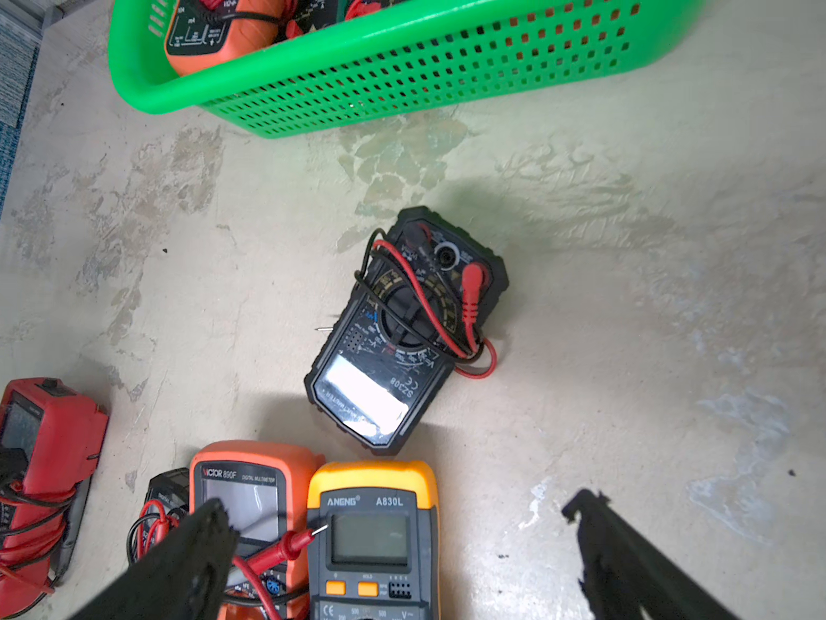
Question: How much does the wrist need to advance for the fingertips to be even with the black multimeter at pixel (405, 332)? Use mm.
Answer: Still 103 millimeters.

